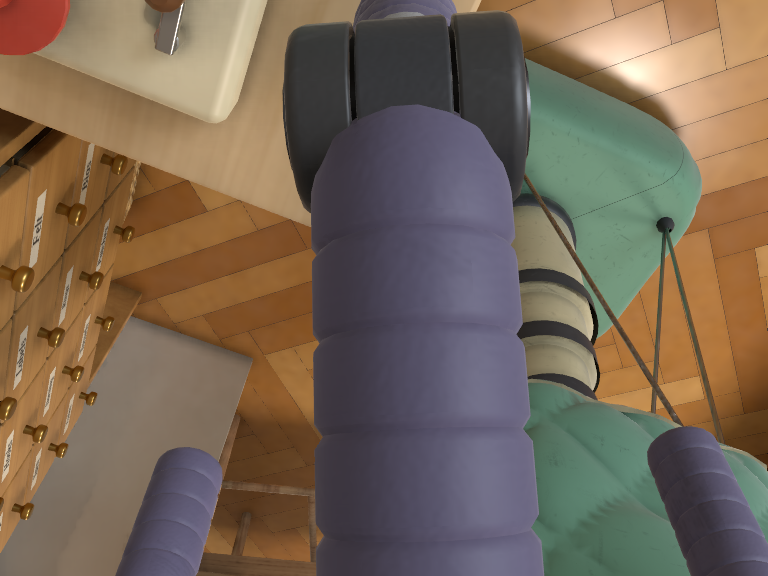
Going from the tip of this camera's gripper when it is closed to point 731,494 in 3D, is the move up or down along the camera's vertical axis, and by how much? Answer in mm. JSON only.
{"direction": "down", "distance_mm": 26}

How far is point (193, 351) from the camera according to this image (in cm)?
163.1

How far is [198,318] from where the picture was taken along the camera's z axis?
1.63 meters

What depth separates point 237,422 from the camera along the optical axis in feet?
5.86

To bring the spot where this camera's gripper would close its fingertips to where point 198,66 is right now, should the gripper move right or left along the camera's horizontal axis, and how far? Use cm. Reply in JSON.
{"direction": "left", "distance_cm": 12.7}

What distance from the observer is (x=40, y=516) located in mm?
1217

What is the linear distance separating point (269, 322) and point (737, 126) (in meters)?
1.01

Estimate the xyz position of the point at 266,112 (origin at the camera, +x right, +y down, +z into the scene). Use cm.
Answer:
(-8.6, -12.9, 52.9)

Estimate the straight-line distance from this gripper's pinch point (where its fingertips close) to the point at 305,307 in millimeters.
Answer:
1467

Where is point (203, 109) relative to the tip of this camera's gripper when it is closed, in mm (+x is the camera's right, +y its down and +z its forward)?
(-128, -130, 351)

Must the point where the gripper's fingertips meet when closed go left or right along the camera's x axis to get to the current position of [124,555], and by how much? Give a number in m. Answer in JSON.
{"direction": "left", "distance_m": 0.054}

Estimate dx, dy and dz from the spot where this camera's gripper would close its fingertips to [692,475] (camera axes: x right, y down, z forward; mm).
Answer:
(49, 24, 0)

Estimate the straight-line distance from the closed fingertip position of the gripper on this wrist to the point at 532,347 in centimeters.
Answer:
78.8

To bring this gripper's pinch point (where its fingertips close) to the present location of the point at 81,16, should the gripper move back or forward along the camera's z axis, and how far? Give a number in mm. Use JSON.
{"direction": "forward", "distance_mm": 321}

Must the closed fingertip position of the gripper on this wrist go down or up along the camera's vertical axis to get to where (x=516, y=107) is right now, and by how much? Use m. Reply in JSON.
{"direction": "up", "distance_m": 0.022}

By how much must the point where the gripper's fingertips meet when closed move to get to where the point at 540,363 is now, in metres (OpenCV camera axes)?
(0.181, 0.080, 0.738)

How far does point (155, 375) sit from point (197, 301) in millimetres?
184

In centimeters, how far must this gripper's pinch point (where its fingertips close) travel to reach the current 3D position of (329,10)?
40.5

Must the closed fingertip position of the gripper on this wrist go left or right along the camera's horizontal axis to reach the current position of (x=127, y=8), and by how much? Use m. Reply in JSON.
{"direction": "left", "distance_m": 0.167}

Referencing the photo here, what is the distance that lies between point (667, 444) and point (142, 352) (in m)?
1.55
